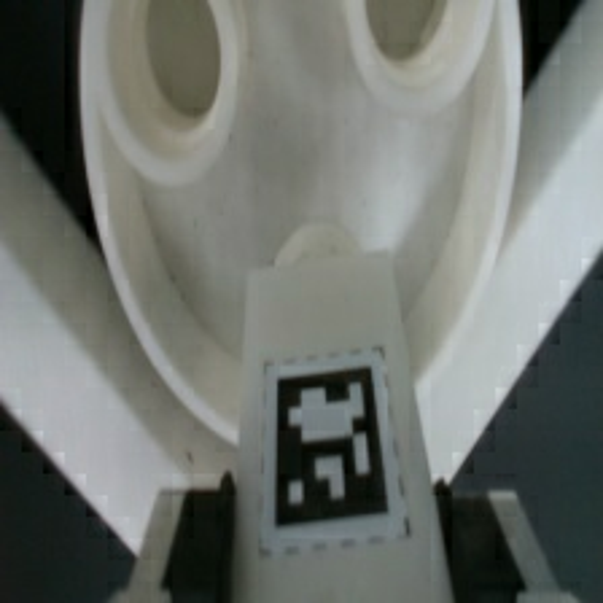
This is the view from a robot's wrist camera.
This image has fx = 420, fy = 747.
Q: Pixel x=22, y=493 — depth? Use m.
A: 0.146
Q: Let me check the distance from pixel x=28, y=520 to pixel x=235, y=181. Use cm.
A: 10.1
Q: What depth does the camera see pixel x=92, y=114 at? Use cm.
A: 10.3
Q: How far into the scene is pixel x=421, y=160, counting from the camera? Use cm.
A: 12.6
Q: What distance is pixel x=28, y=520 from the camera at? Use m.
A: 0.148
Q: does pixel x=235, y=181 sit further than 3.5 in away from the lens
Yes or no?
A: Yes.
